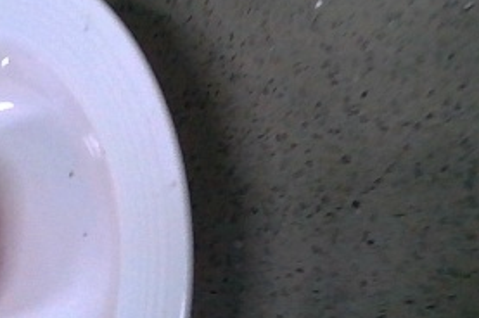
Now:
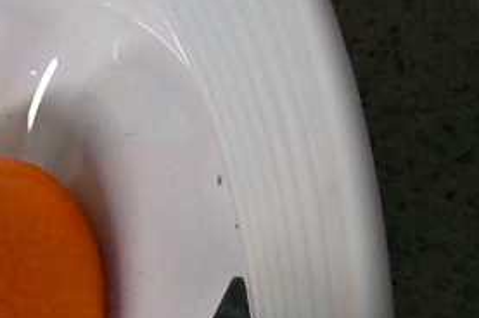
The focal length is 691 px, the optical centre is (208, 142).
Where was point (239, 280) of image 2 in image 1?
on the gripper
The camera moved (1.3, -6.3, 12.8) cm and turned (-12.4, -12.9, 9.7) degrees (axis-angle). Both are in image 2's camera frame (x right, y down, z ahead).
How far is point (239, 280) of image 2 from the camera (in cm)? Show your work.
In image 1: it moves with the camera, so can't triangulate
Estimated depth ≈ 10.0 cm
